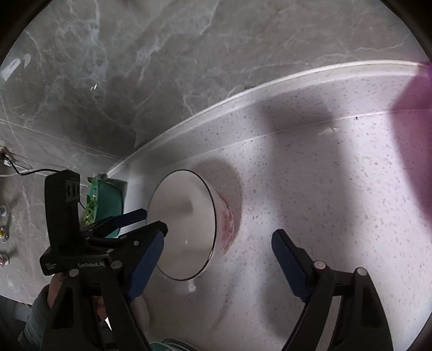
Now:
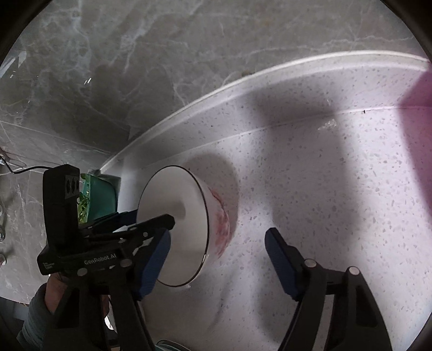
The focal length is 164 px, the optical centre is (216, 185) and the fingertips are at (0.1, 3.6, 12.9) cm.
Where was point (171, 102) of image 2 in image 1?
[180, 112]
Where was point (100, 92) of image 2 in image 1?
[113, 100]
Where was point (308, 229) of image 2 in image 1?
[305, 226]
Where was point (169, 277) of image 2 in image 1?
[176, 271]
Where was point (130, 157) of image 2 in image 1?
[138, 162]
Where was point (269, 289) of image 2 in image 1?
[270, 283]
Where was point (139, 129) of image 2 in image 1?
[148, 136]
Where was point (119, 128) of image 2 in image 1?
[129, 134]
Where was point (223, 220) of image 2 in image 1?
[229, 218]
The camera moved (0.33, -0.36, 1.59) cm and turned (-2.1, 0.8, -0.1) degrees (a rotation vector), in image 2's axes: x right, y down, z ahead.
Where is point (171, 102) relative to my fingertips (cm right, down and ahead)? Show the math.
In image 1: (180, 112)
Lens distortion: too large to triangulate
Depth ≈ 14.2 cm
Right of the camera ≈ -4.4 cm
Down from the camera ≈ -8.1 cm
From the fingertips = (right, down, depth) − fingertips = (-4.4, -8.1, 14.2) − (0.1, 3.6, 12.9) = (-4.5, -11.7, 1.3) cm
Would the fingertips close on that exact spot? no
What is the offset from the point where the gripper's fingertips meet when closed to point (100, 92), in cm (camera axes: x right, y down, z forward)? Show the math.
In image 1: (113, 100)
Lens distortion: too large to triangulate
Depth ≈ 11.0 cm
Right of the camera ≈ -11.4 cm
Down from the camera ≈ -9.1 cm
From the fingertips = (right, down, depth) − fingertips = (-11.4, -9.1, 11.0) − (0.1, 3.6, 12.9) = (-11.5, -12.7, -1.9) cm
Would the fingertips close on that exact spot? no
